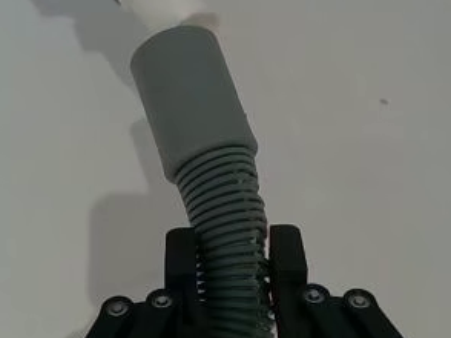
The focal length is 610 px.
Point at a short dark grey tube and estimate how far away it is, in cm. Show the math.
Position in the image: (181, 76)
Opposite edges: (148, 113), (232, 83)
Size in the image = sqrt((232 - 148)**2 + (113 - 83)**2) = 89 px
Real size ~ 2.7 cm
Depth = focal length * real size / size in the image = 610 * 2.7 / 89 = 18.5 cm
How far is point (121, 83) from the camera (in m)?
0.321
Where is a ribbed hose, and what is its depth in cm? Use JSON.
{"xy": [218, 180], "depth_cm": 17.1}
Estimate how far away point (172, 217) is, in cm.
29.3
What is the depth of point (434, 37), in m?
0.413
